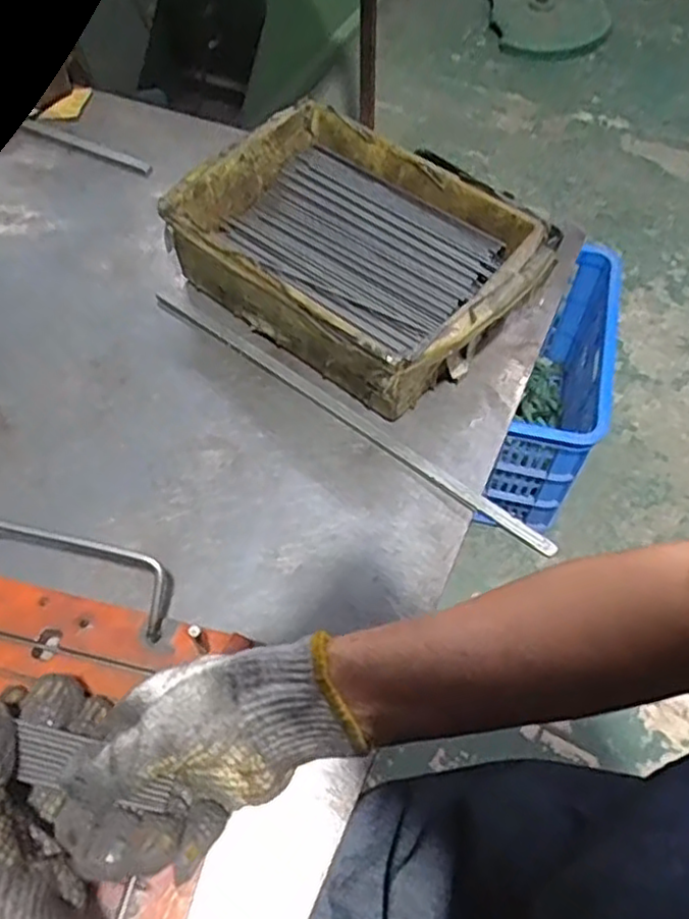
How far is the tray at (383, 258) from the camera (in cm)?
55.9
